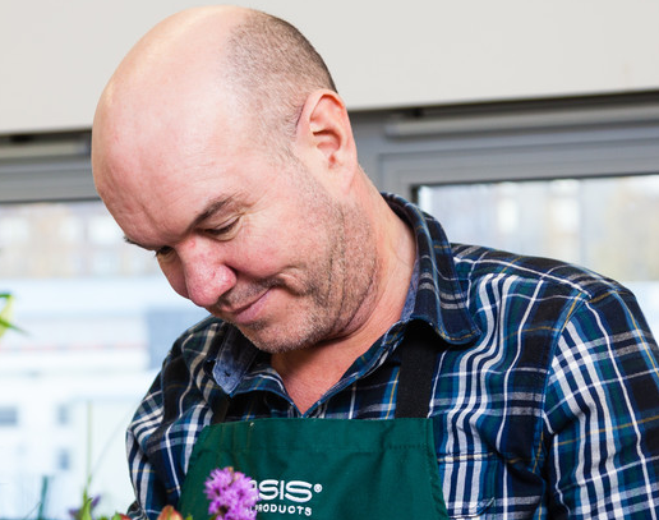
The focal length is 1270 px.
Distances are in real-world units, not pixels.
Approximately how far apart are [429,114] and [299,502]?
151 centimetres

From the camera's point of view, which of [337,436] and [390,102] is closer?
[337,436]

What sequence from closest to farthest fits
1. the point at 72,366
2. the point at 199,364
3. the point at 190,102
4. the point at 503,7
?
the point at 190,102 → the point at 199,364 → the point at 503,7 → the point at 72,366

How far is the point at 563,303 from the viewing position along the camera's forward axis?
1.16 m

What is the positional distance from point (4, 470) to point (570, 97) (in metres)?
1.59

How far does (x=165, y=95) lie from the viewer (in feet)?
3.62

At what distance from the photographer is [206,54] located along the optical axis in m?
1.13

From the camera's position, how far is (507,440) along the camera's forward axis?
3.75ft

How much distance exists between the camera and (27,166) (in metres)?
2.94

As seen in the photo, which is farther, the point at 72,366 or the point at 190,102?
the point at 72,366

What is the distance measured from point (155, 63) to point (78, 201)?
1.91 metres

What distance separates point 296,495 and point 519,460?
0.70 ft

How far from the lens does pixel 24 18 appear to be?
9.15ft

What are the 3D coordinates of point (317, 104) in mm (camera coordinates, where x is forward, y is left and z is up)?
(1183, 11, 144)

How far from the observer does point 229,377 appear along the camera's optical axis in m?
1.33

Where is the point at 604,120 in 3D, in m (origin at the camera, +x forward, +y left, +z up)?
(2.42, -0.52, 0.26)

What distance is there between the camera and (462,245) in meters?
1.34

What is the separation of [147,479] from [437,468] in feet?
1.18

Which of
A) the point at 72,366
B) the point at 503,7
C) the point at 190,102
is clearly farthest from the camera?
the point at 72,366

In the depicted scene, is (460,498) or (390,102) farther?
(390,102)

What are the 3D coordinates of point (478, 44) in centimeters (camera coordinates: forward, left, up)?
(244, -28, 41)

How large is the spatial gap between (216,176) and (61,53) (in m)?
1.76

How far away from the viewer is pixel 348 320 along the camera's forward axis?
124cm
